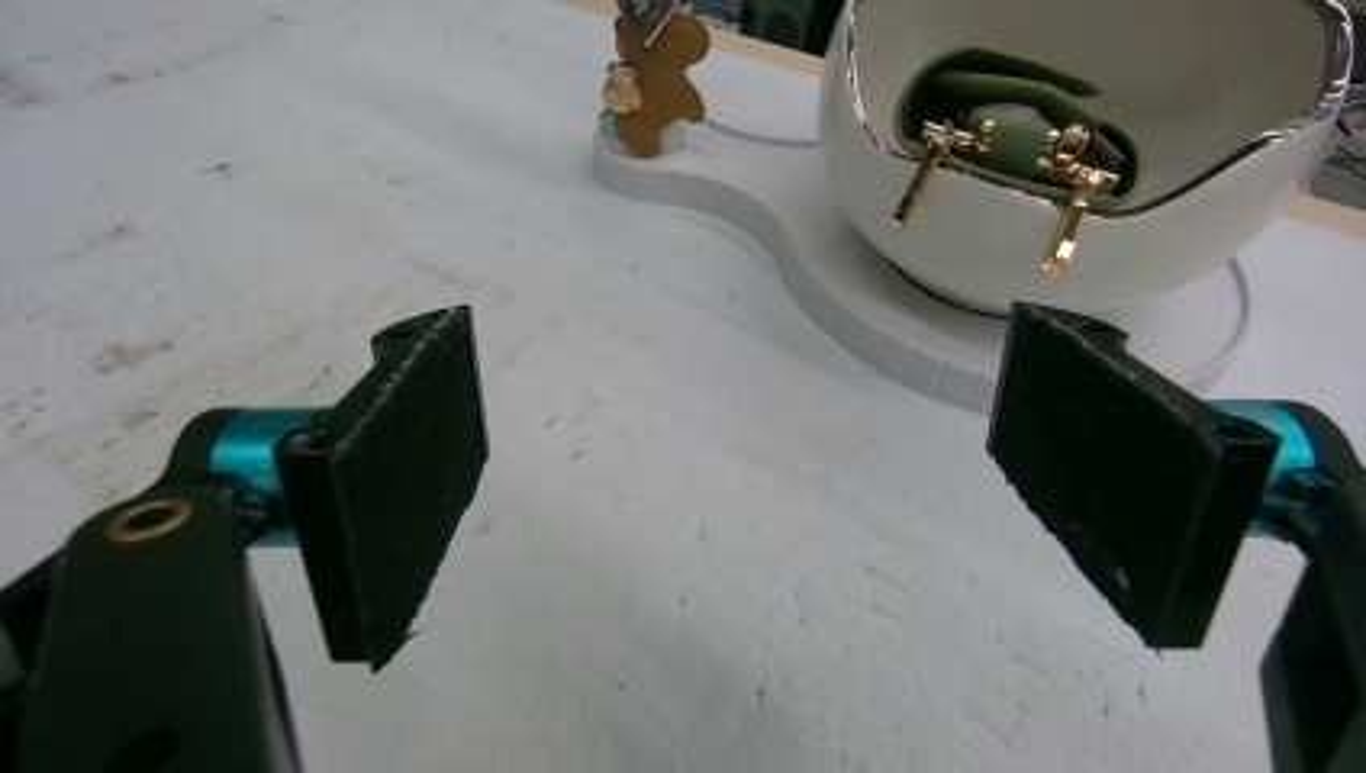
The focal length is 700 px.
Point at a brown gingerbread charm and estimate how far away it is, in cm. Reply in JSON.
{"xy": [655, 82], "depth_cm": 26.8}
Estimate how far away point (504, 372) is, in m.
0.22
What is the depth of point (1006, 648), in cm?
16.0
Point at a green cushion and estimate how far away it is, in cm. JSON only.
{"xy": [1010, 130], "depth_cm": 17.6}
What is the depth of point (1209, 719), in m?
0.15
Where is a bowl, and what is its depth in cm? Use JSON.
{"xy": [1113, 227], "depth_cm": 16.9}
